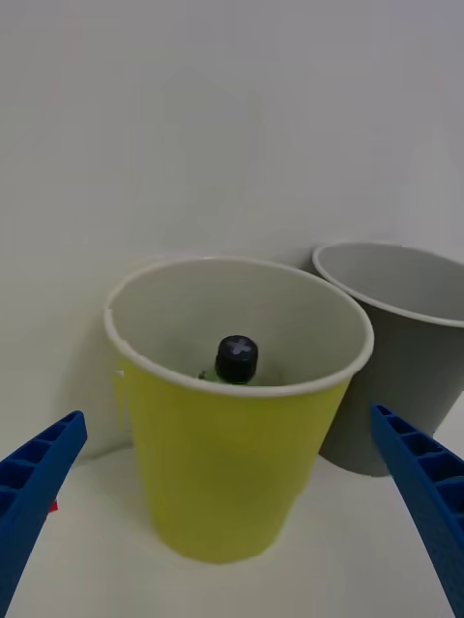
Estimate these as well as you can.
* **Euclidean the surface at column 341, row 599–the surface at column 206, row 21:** 49 cm
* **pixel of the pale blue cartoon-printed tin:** not in this picture
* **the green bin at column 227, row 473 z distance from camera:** 27 cm
